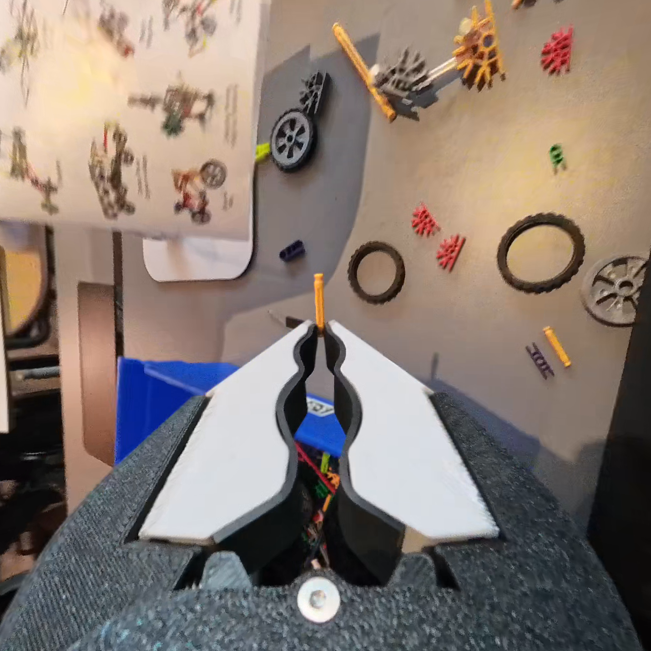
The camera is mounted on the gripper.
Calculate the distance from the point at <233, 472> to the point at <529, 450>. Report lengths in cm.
22.2 centimeters
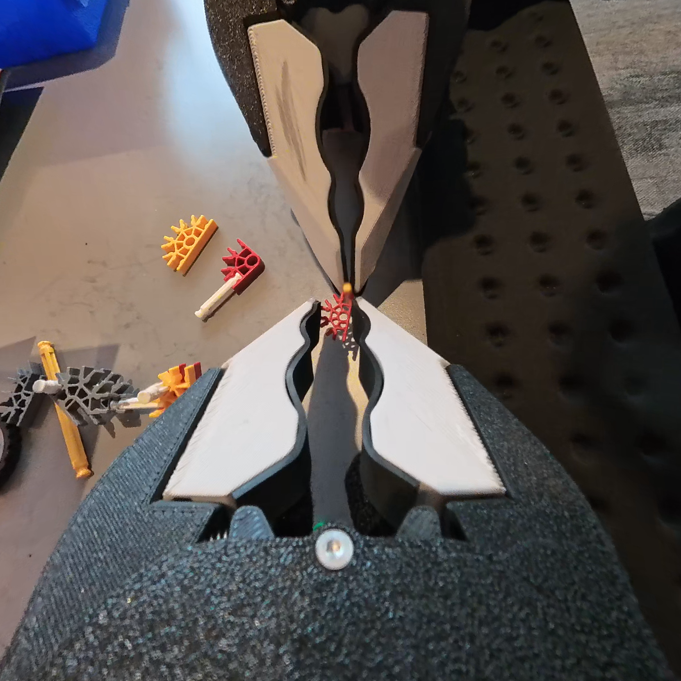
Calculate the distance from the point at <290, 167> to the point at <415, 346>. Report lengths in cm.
8.7 centimeters
